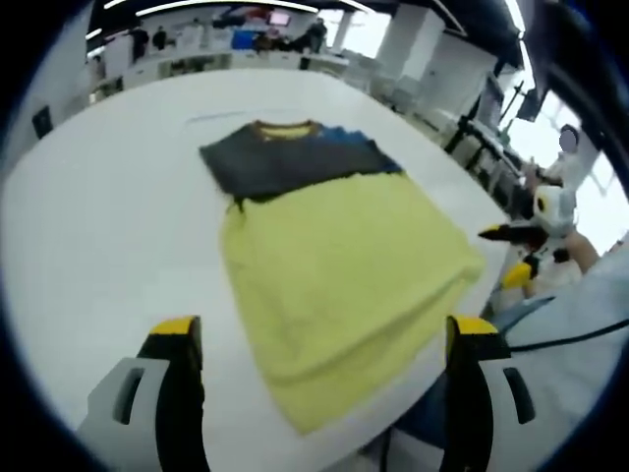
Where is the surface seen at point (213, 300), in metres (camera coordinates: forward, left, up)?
(0.160, 0.096, -0.062)

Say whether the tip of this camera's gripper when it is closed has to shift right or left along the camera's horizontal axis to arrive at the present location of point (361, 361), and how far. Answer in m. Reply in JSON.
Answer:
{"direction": "right", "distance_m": 0.038}

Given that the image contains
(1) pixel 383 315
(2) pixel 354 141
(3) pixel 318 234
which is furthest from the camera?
(2) pixel 354 141

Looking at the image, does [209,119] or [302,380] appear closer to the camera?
[302,380]

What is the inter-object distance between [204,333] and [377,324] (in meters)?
0.158

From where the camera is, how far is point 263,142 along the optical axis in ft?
1.038

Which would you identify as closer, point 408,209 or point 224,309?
point 224,309

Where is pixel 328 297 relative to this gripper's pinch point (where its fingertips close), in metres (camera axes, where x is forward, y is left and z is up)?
(0.067, -0.009, -0.013)

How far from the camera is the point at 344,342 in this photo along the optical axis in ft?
0.541

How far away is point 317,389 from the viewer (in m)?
0.137

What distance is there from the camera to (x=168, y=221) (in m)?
0.191

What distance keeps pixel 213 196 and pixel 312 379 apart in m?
0.226

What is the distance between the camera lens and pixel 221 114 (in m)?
0.368

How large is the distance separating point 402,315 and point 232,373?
0.564 feet

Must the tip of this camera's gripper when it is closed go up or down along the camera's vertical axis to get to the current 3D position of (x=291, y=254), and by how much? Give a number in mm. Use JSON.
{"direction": "up", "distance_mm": 27}

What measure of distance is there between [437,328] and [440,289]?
53 millimetres

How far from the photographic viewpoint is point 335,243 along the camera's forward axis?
9.24 inches

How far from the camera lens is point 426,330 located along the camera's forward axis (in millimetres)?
194

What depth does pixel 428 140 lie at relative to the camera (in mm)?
629

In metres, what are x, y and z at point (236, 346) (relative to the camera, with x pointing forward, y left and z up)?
(0.143, 0.071, -0.095)

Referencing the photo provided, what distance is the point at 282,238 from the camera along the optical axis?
21.8 cm

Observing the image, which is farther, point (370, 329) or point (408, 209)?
point (408, 209)

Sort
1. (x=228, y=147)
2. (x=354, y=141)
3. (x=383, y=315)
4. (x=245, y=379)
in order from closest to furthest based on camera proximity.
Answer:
(x=245, y=379)
(x=383, y=315)
(x=228, y=147)
(x=354, y=141)

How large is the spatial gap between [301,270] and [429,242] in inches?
7.80

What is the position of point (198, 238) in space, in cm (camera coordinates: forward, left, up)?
(19.2, 13.0, -0.8)

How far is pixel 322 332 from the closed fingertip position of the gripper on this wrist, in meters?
0.059

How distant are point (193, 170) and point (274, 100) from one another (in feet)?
1.162
